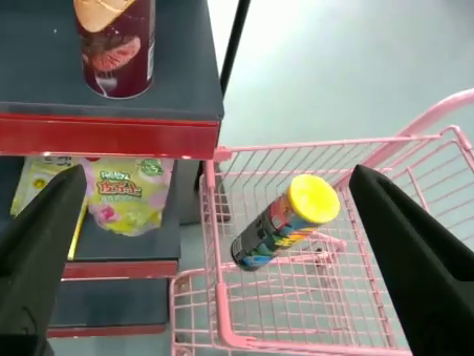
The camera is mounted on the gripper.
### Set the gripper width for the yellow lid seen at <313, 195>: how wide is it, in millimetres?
about 68 millimetres

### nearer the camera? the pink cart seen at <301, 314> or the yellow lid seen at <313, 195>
the yellow lid

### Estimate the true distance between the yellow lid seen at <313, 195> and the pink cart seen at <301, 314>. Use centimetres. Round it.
about 83 centimetres

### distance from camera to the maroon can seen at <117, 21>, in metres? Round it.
about 0.25 metres

